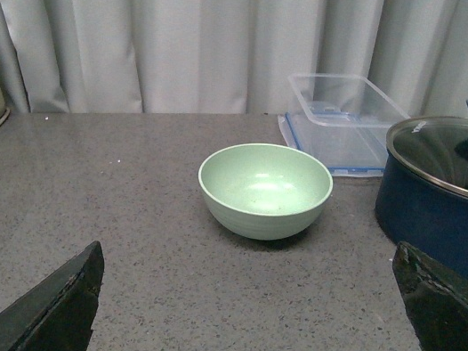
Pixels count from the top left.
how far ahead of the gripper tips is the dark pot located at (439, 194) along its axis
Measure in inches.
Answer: 6.9 in or so.
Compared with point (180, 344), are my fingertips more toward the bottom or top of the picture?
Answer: The fingertips are nearer the top of the picture than point (180, 344).
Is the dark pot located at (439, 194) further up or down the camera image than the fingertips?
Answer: The dark pot located at (439, 194) is further up in the camera image.
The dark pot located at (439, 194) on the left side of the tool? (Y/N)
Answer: N
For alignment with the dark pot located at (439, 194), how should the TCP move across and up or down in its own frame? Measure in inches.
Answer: Shift 7.3 in right and 3.9 in down.
